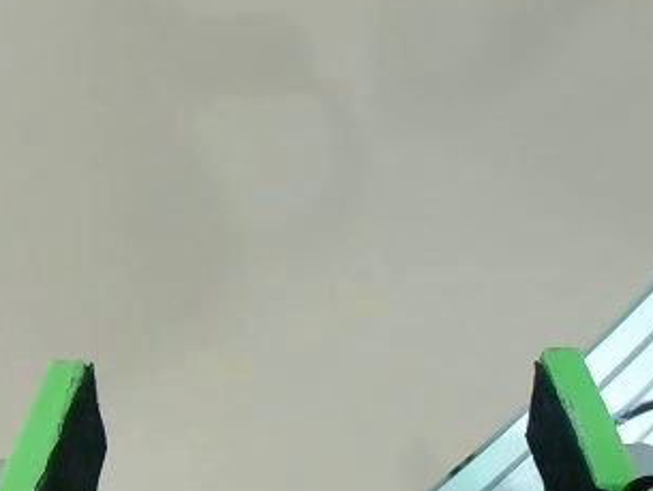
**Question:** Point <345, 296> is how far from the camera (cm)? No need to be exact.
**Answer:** 34 centimeters

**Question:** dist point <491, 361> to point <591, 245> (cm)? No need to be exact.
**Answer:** 7 centimeters

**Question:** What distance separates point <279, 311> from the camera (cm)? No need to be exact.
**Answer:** 34 centimeters

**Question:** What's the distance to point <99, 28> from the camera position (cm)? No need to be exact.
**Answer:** 31 centimeters

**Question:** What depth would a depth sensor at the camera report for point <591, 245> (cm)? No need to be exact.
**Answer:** 35 centimeters

